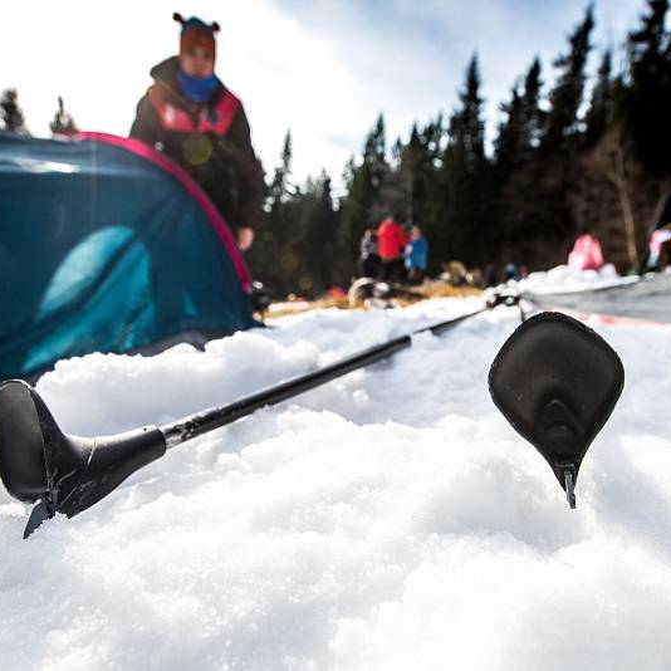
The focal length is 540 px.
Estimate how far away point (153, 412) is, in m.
0.80
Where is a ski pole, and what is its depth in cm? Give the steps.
Pixel: (121, 456)
Opposite edges: (0, 471), (513, 302)
Size in the image = sqrt((513 - 0)^2 + (471 - 302)^2) = 540 px
Physical size: about 54.6 cm
Distance = focal length * physical size / size in the image = 540 * 54.6 / 540 = 54.6 cm
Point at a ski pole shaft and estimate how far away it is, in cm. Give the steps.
Pixel: (295, 385)
Opposite edges: (165, 437), (491, 307)
Size in the image = sqrt((491 - 165)^2 + (437 - 307)^2) = 351 px
Physical size: about 45.0 cm
Distance = focal length * physical size / size in the image = 540 * 45.0 / 351 = 69.2 cm
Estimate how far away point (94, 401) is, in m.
0.77
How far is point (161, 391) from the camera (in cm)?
81.4
